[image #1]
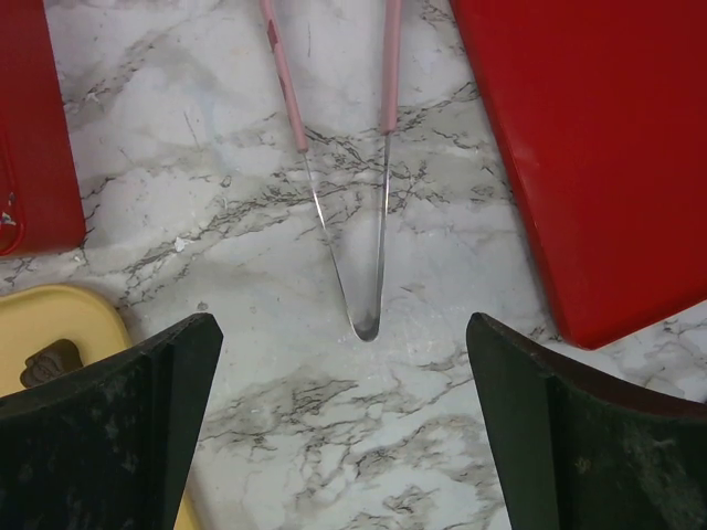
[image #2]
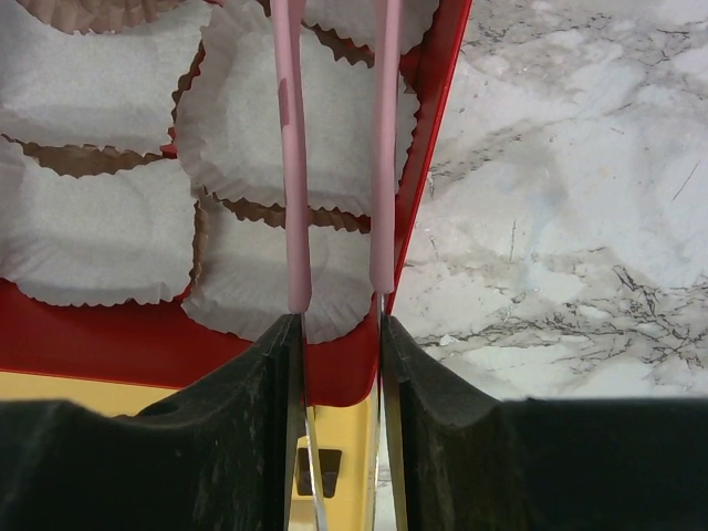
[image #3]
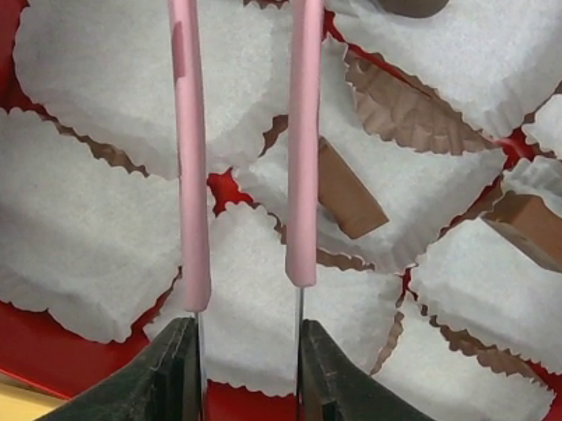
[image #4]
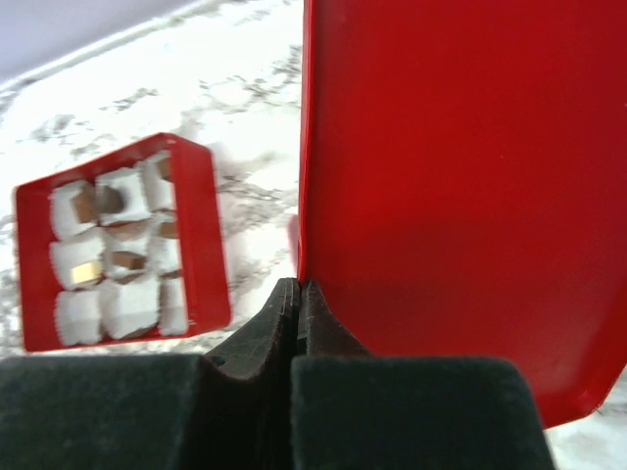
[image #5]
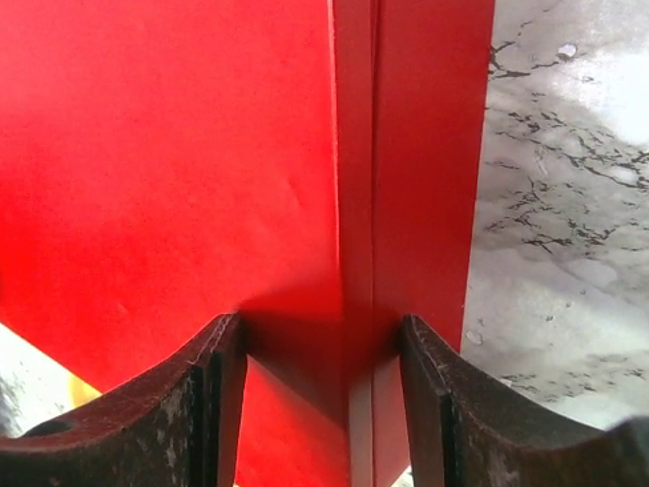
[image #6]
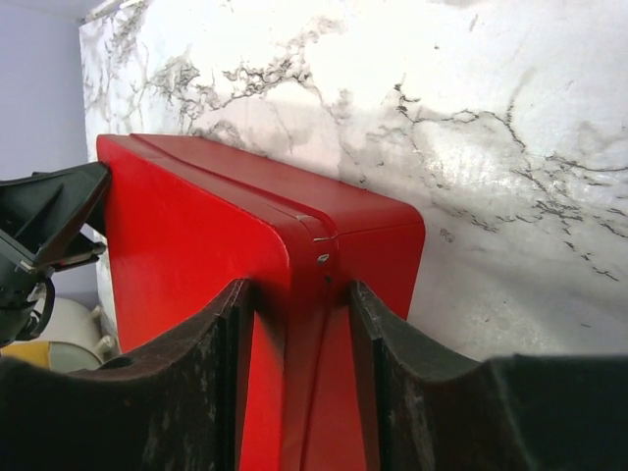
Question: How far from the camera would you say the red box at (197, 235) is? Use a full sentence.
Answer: Relative to the camera, the red box at (197, 235) sits at a depth of 17.5 centimeters.

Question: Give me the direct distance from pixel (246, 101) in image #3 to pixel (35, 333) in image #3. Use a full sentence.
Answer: Pixel (246, 101) in image #3 and pixel (35, 333) in image #3 are 10.9 centimeters apart.

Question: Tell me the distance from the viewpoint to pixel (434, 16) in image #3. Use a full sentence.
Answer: From the lens, pixel (434, 16) in image #3 is about 19.3 centimeters away.

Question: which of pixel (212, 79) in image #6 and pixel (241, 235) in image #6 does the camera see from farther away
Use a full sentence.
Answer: Between pixel (241, 235) in image #6 and pixel (212, 79) in image #6, the one that lies farther from the camera is pixel (212, 79) in image #6.

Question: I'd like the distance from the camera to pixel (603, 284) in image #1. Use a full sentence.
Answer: Relative to the camera, pixel (603, 284) in image #1 sits at a depth of 26.8 centimeters.

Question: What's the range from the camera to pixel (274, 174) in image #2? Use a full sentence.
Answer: The camera's distance to pixel (274, 174) in image #2 comes out to 18.5 centimeters.

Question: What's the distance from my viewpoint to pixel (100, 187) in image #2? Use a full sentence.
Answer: Looking through the camera, pixel (100, 187) in image #2 is about 18.2 centimeters away.

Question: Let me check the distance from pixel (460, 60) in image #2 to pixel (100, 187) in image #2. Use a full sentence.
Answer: The straight-line distance between pixel (460, 60) in image #2 and pixel (100, 187) in image #2 is 15.9 centimeters.

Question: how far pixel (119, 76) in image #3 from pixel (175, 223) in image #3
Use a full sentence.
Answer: Pixel (119, 76) in image #3 and pixel (175, 223) in image #3 sit about 5.6 centimeters from each other.

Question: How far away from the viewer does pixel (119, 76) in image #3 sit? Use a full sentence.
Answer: The camera is separated from pixel (119, 76) in image #3 by 19.6 centimeters.

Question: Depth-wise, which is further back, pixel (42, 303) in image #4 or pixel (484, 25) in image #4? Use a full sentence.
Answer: Of pixel (42, 303) in image #4 and pixel (484, 25) in image #4, the one farther from the camera is pixel (42, 303) in image #4.

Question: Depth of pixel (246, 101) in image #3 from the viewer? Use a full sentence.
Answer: Relative to the camera, pixel (246, 101) in image #3 sits at a depth of 19.9 centimeters.

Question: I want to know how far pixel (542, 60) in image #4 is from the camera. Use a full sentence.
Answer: Pixel (542, 60) in image #4 lies at roughly 12.9 centimeters from the camera.

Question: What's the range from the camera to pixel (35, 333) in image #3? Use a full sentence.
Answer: Pixel (35, 333) in image #3 is at a depth of 18.3 centimeters.

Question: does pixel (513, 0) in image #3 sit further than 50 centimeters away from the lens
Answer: No

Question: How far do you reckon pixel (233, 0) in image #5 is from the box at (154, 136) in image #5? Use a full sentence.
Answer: The box at (154, 136) in image #5 lies at a distance from pixel (233, 0) in image #5 of about 4.6 centimeters.

